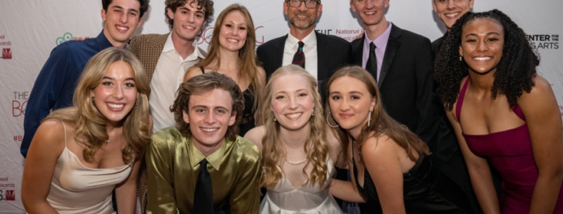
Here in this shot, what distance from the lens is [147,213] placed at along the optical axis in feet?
7.45

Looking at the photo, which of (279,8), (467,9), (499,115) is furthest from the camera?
(279,8)

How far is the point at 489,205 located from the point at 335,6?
7.52 ft

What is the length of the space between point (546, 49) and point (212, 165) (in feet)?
11.0

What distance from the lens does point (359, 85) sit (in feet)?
7.77

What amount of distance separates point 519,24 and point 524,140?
2.23 metres

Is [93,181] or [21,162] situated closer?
[93,181]

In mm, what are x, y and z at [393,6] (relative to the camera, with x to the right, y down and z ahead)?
(1044, -934, 4010)

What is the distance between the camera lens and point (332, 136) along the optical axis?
2689 mm

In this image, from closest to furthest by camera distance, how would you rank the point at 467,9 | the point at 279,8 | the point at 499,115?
the point at 499,115
the point at 467,9
the point at 279,8

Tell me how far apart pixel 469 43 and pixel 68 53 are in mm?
2435

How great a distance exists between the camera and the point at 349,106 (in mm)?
2348

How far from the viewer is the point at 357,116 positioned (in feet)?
7.70

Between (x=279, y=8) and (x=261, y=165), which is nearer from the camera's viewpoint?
(x=261, y=165)

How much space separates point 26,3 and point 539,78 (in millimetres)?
4422

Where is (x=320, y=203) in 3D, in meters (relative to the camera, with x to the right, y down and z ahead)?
(0.24, 0.58, 2.59)

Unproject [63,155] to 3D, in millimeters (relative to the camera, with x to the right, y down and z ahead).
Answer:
(-1096, 242, 2166)

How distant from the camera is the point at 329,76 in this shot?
10.4ft

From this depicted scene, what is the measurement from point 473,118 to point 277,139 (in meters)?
1.11

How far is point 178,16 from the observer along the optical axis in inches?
128

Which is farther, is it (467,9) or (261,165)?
(467,9)

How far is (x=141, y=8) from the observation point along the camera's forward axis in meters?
3.23

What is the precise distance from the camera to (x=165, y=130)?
2407mm
